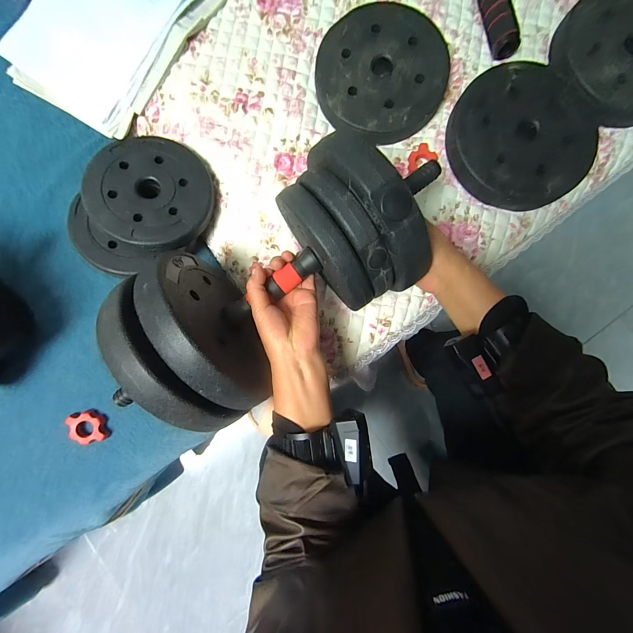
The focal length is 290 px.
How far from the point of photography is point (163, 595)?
0.77 m

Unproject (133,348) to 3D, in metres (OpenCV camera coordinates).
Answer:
(-0.171, 0.030, 0.274)

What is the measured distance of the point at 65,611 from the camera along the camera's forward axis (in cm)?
75.7

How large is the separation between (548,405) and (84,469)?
0.59 metres

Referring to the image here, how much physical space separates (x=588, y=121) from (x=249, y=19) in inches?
22.09

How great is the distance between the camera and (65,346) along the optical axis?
1.409 feet

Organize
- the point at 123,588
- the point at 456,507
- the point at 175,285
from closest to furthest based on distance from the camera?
the point at 456,507
the point at 175,285
the point at 123,588

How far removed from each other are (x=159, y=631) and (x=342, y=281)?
1064 mm

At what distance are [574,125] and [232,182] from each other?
0.53 m

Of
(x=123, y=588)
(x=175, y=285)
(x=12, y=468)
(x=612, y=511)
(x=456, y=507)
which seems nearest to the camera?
(x=612, y=511)

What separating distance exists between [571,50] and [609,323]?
31.97 inches

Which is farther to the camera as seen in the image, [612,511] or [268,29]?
[268,29]

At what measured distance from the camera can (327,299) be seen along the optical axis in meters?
0.45

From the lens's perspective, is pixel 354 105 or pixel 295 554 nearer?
pixel 295 554

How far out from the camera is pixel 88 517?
1.458 ft

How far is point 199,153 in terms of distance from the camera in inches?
18.21

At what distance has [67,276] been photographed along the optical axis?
443 mm

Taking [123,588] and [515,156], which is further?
[123,588]

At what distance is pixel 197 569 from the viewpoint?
0.78m

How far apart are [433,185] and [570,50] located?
0.30m

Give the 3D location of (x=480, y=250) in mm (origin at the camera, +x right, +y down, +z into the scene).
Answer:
(258, -103, 462)

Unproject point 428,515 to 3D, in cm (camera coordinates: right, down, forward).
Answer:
(10.1, 17.9, 26.4)

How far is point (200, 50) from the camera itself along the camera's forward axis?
1.560ft
